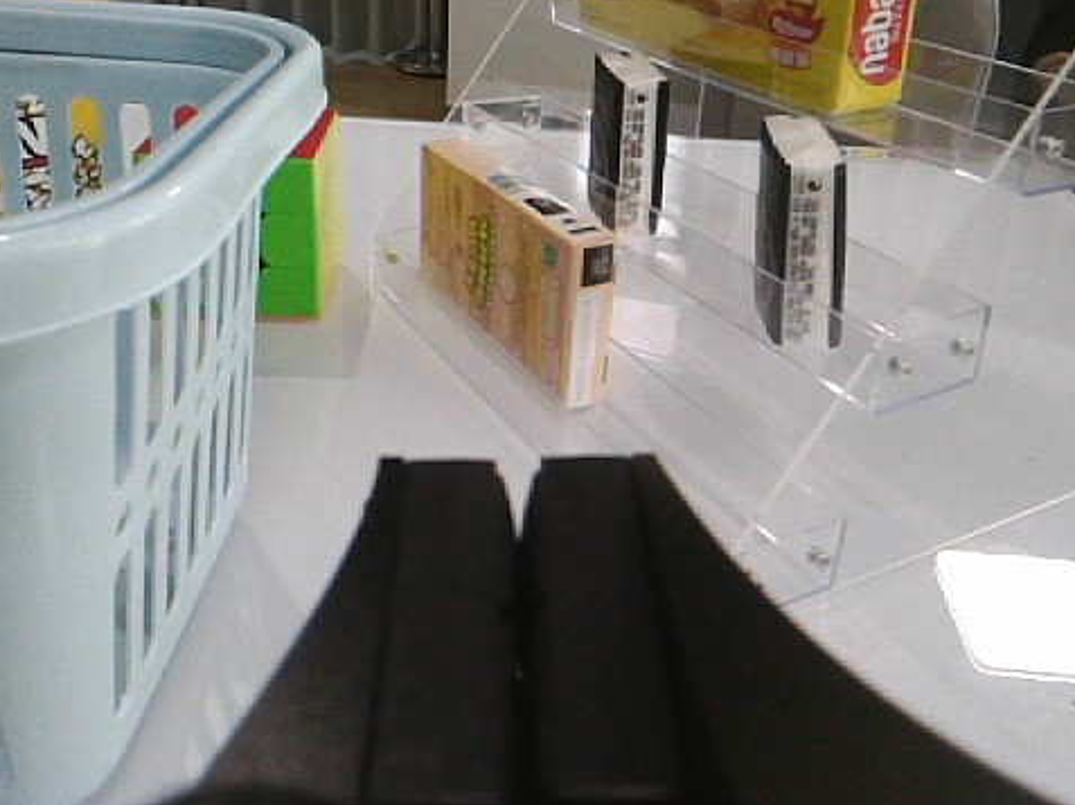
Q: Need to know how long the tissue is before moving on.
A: 0.083 m
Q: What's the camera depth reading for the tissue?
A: 0.393 m
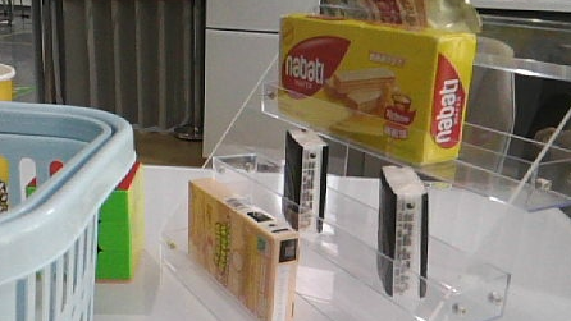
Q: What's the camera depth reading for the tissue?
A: 0.398 m
